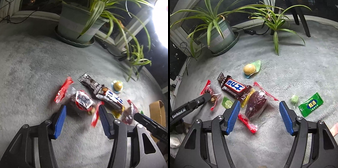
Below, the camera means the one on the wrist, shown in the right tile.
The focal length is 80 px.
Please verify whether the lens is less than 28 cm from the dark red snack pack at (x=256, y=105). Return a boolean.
True
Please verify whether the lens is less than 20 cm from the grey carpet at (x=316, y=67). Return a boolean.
True
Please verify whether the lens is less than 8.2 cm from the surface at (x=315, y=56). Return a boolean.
False
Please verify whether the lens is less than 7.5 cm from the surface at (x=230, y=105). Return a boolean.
False
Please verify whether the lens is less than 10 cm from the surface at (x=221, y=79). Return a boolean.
False
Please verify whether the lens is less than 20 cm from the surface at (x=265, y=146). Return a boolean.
True
